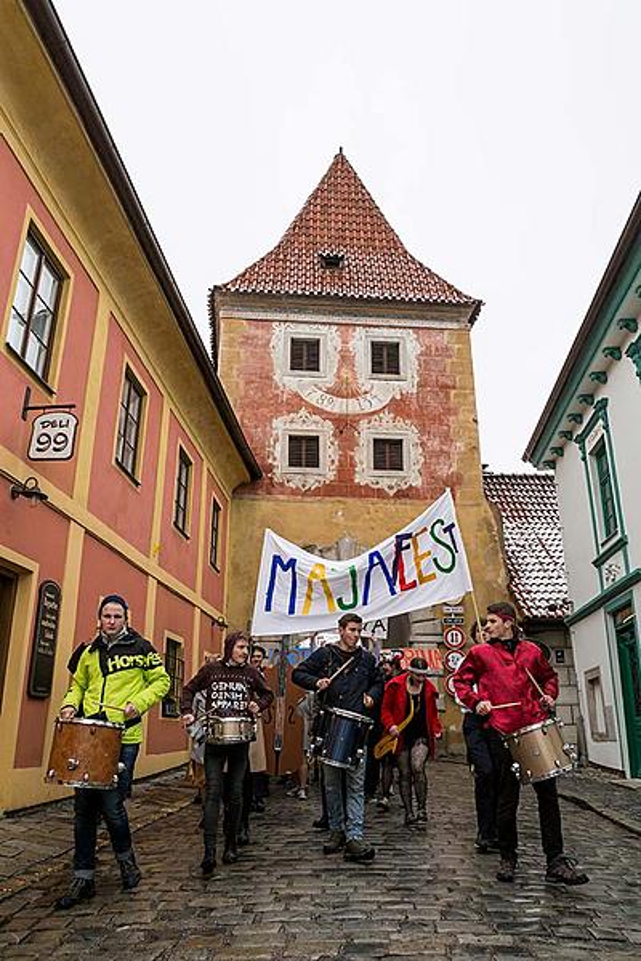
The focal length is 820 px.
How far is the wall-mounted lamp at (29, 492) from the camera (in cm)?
806.2
